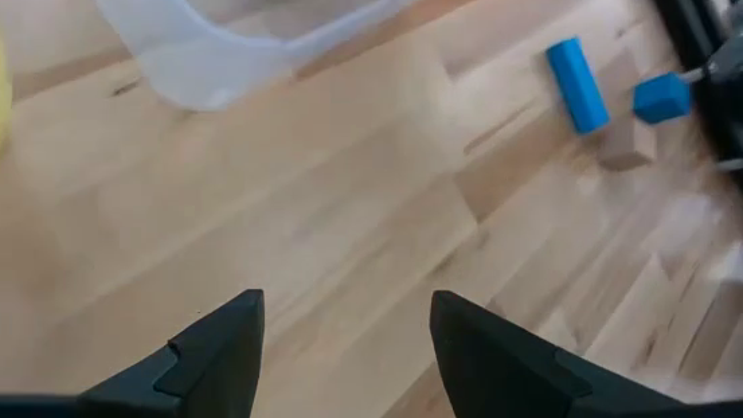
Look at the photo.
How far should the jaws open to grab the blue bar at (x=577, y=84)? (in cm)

About 2.6 cm, judging by the image.

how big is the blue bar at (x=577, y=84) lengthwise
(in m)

It measures roughly 0.073 m.

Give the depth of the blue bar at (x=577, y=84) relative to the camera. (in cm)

Somewhere near 34.0 cm.

